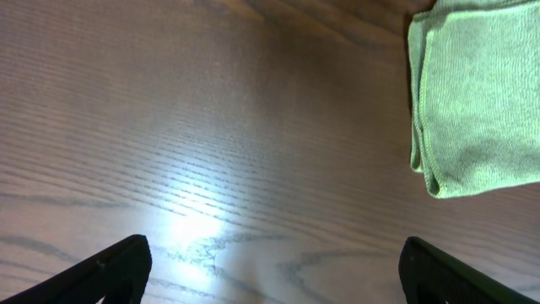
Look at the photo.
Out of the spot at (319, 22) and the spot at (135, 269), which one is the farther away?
spot at (319, 22)
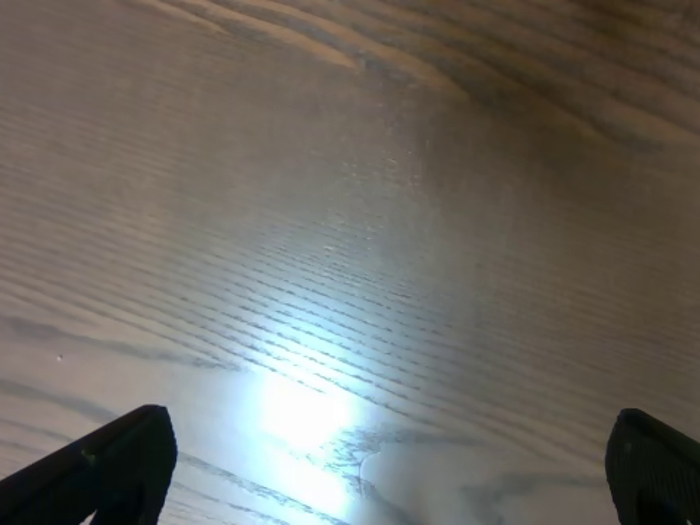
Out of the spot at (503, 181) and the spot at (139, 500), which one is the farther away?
spot at (503, 181)
